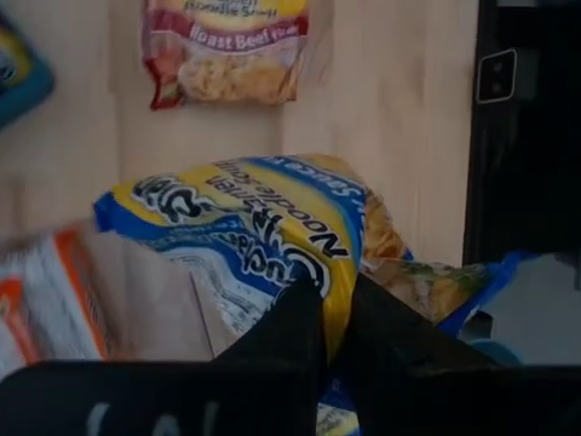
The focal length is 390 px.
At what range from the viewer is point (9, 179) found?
30.4cm

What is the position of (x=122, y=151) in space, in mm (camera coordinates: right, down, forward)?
(-136, -54, 321)

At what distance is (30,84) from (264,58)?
0.534 feet

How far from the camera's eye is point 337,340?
88 mm

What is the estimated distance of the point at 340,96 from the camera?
1.186 ft

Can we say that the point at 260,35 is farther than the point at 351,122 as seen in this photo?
No

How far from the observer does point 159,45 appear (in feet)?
0.934

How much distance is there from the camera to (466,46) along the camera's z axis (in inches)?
15.22

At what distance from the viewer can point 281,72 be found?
30.9cm

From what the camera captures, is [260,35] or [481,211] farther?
[481,211]

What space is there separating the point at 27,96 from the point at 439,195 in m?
0.365

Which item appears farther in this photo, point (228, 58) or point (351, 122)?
point (351, 122)

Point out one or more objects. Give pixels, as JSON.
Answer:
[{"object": "yellow-and-blue noodle packet", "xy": [260, 236]}]

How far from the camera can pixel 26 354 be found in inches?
10.37

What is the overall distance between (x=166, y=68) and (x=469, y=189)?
31.6 centimetres

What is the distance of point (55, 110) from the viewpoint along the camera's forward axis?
306 millimetres

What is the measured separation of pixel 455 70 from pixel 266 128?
0.202 m

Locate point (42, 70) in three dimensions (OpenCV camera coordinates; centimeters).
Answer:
(-17.3, -10.3, 27.7)
